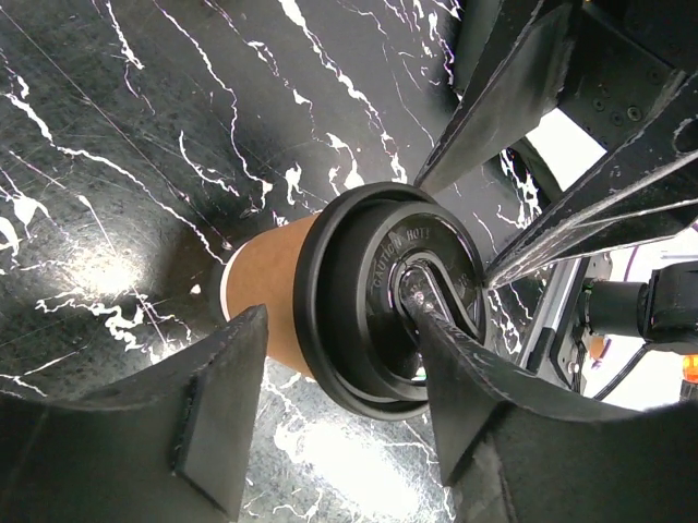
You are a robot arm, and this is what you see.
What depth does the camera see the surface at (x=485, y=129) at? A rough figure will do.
18cm
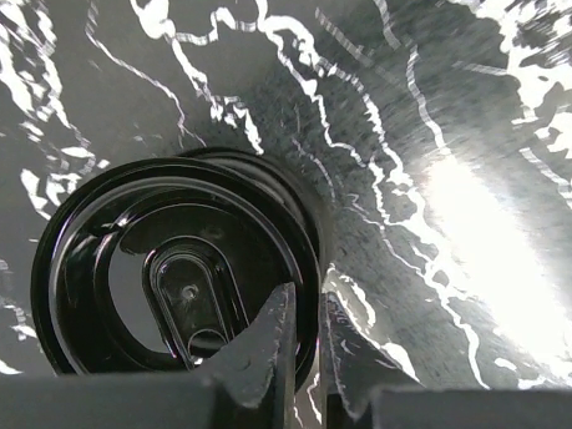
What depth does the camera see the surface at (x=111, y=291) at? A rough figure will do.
16cm
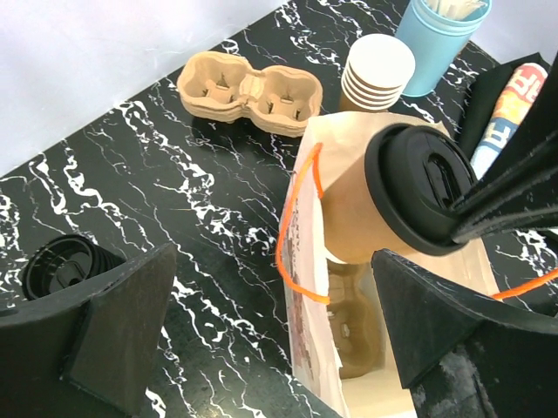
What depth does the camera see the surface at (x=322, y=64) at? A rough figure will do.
62cm
